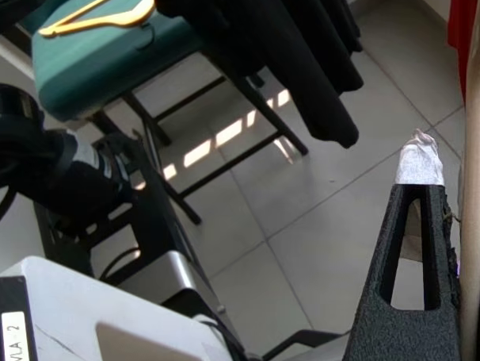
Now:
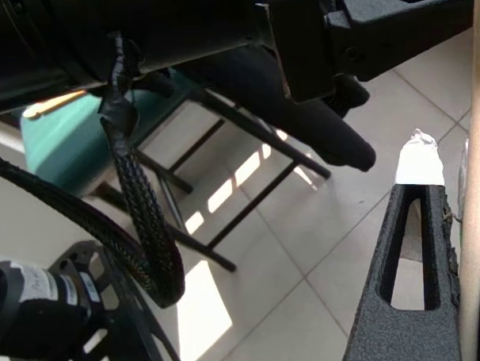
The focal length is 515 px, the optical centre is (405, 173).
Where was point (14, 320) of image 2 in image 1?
[65, 173]
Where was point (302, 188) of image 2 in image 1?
[279, 159]
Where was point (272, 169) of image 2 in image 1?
[253, 137]
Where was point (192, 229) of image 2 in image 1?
[167, 177]
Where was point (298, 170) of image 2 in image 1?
[277, 143]
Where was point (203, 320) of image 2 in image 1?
hidden
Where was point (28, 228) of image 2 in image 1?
hidden
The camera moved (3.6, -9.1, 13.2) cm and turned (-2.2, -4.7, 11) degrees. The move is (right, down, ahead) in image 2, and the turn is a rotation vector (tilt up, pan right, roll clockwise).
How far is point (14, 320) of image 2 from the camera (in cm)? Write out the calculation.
Same point in image 1: (65, 173)
Lens distortion: too large to triangulate
Depth: about 48.7 cm
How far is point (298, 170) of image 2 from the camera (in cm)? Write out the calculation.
Same point in image 1: (277, 143)
Lens distortion: small
Corrected for the turn = (277, 143) rotated by (2.2, 4.7, -11) degrees = (315, 145)
Shift in y = 145 - 170 = -25 px
Pixels from centre = 145 - 173 = -28 px
Depth = (focal length * move down - pixels from centre * move ahead) / shift = (515 * (-9.1) - (-28) * 13.2) / (-25) = (-4686.5 - (-369.6)) / (-25) = -4316.9 / (-25) = 172.7 cm
